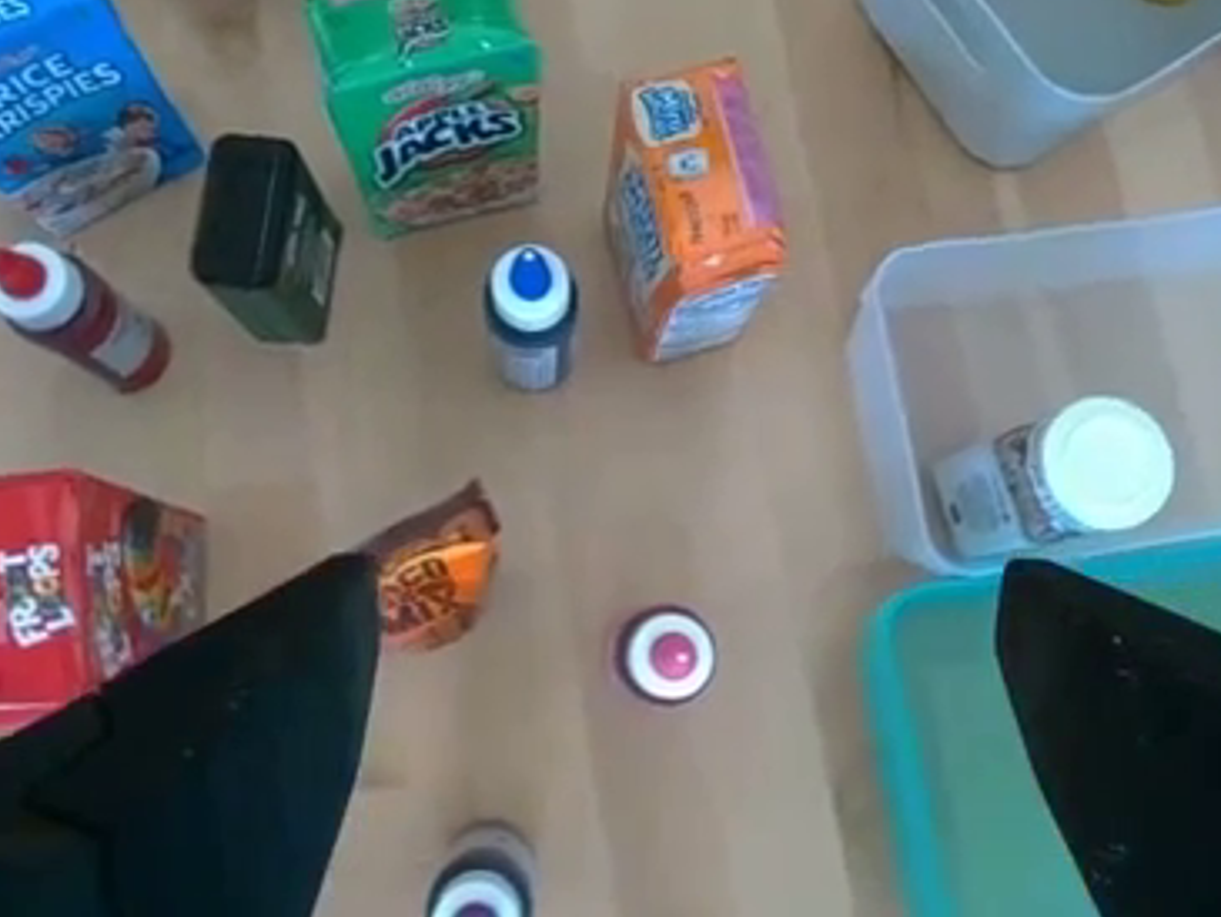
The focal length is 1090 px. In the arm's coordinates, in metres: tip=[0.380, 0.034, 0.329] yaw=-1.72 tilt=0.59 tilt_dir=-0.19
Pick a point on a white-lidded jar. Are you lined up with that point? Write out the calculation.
White-lidded jar: pixel (1065, 480)
Where the gripper would land: (606, 656)
Offset right in the picture ~ 0.149 m
Offset up in the picture ~ 0.055 m
Picture right, in the arm's axes = (cos(yaw), sin(yaw)) = (cos(-1.72), sin(-1.72)) = (-0.149, -0.989)
Picture up, in the arm's axes = (-sin(yaw), cos(yaw)) = (0.989, -0.149)
Move = offset right * picture right + offset up * picture up = 0.149 * (-0.149, -0.989) + 0.055 * (0.989, -0.149) = (0.032, -0.156) m
Goal = tip + move = (0.380, 0.034) + (0.032, -0.156) = (0.412, -0.122) m
Distance to move = sqrt(0.032**2 + (-0.156)**2) = 0.159 m
Lined up (within 0.02 m)? 0.159 >= 0.02, so no
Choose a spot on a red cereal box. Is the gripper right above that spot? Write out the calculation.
Red cereal box: pixel (78, 557)
Where the gripper would land: (606, 656)
Offset right in the picture ~ -0.162 m
Offset up in the picture ~ 0.026 m
Picture right, in the arm's axes = (cos(yaw), sin(yaw)) = (cos(-1.72), sin(-1.72)) = (-0.149, -0.989)
Picture up, in the arm's axes = (-sin(yaw), cos(yaw)) = (0.989, -0.149)
Move = offset right * picture right + offset up * picture up = -0.162 * (-0.149, -0.989) + 0.026 * (0.989, -0.149) = (0.050, 0.156) m
Goal = tip + move = (0.380, 0.034) + (0.050, 0.156) = (0.430, 0.190) m
Distance to move = sqrt(0.050**2 + 0.156**2) = 0.164 m
Lined up (within 0.02 m)? 0.164 >= 0.02, so no
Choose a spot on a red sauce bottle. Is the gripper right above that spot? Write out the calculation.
Red sauce bottle: pixel (48, 292)
Where the gripper would land: (606, 656)
Offset right in the picture ~ -0.191 m
Offset up in the picture ~ 0.118 m
Picture right, in the arm's axes = (cos(yaw), sin(yaw)) = (cos(-1.72), sin(-1.72)) = (-0.149, -0.989)
Picture up, in the arm's axes = (-sin(yaw), cos(yaw)) = (0.989, -0.149)
Move = offset right * picture right + offset up * picture up = -0.191 * (-0.149, -0.989) + 0.118 * (0.989, -0.149) = (0.145, 0.171) m
Goal = tip + move = (0.380, 0.034) + (0.145, 0.171) = (0.525, 0.205) m
Distance to move = sqrt(0.145**2 + 0.171**2) = 0.224 m
Lined up (within 0.02 m)? 0.224 >= 0.02, so no
